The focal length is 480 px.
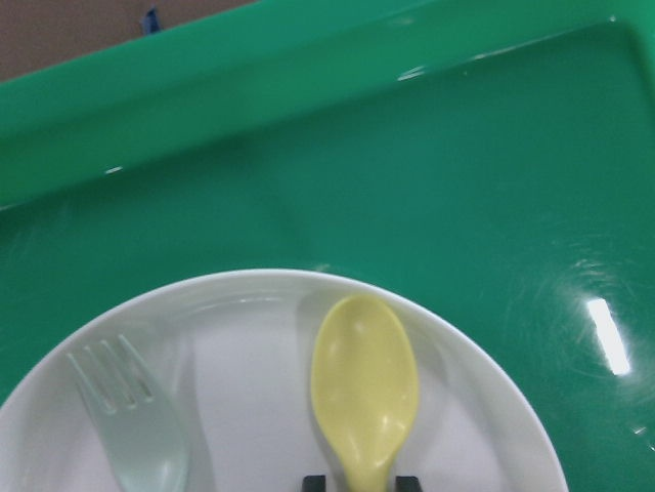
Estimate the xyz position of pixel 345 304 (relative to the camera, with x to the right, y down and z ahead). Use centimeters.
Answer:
(0.5, 1.8, 14.9)

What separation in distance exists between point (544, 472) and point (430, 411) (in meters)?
0.039

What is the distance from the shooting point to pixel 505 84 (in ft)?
0.526

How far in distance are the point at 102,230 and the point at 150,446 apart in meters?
0.071

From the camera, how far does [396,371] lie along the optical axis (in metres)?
0.149

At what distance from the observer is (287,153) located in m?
0.159

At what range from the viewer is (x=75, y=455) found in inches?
6.07

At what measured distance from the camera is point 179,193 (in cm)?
15.7

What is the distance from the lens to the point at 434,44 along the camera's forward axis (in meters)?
0.149

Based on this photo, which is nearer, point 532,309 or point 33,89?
point 33,89

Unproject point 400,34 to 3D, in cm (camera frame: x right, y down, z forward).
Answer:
(2.1, -6.2, 13.9)

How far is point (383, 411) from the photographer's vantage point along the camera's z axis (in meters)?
0.148

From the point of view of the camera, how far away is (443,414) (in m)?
0.160

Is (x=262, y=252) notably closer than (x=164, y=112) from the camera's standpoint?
No

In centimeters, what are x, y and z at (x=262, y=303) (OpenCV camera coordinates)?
(-2.1, 1.8, 15.4)

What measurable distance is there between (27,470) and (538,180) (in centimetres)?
19.1

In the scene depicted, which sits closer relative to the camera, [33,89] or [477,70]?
[33,89]

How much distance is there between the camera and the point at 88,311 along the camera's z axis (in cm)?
15.8

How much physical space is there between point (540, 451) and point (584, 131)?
0.106 m

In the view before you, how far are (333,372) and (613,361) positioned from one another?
99 millimetres

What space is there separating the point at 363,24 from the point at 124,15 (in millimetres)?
84
